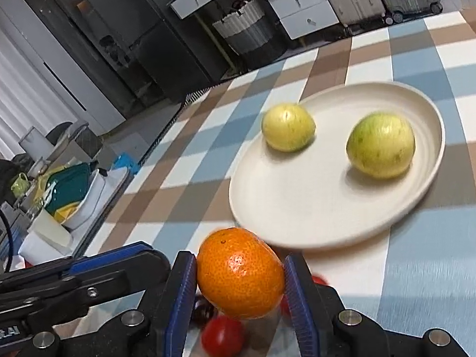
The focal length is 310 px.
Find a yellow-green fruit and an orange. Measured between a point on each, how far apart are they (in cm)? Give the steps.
Yellow-green fruit: at (380, 146), depth ≈ 17.0 cm
Orange: at (240, 273), depth ≈ 10.5 cm
Offset in the image plane ≈ 10.2 cm
Depth offset = 17.0 − 10.5 = 6.5 cm
Total distance = √(offset in the image plane² + depth offset²) = √(10.2² + 6.5²) = 12.1 cm
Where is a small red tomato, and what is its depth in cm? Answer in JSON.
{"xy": [223, 334], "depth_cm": 16.2}
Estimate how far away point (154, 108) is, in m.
2.572
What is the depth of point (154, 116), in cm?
238.1
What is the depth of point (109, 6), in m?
1.711
